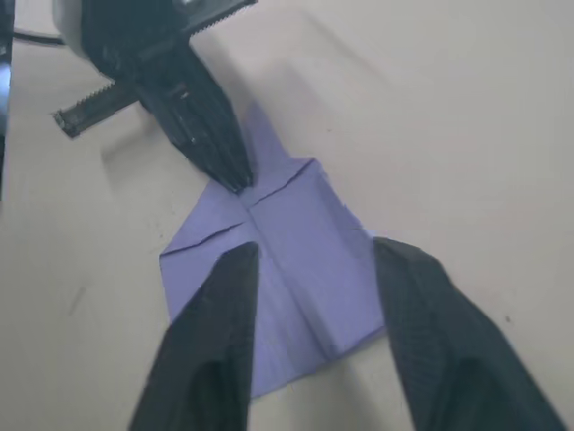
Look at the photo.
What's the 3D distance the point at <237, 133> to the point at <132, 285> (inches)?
3.1 inches
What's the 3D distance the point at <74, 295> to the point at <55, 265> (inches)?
0.8 inches
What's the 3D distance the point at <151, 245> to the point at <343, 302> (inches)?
3.3 inches
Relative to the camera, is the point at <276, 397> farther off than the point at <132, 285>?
no
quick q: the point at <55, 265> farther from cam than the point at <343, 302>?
yes
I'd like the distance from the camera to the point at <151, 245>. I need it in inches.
5.9 inches
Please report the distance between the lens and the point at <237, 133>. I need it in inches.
6.4 inches
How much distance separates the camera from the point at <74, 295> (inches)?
5.6 inches
